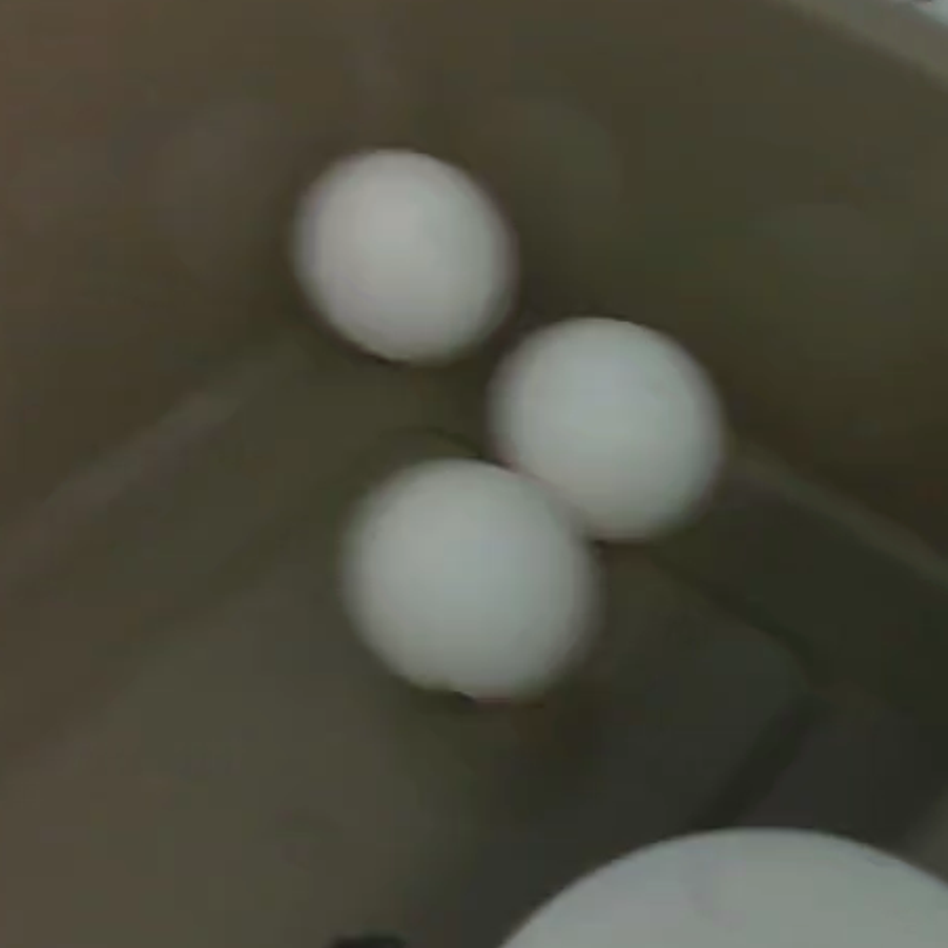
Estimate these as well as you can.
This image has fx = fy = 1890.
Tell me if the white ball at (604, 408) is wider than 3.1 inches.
no
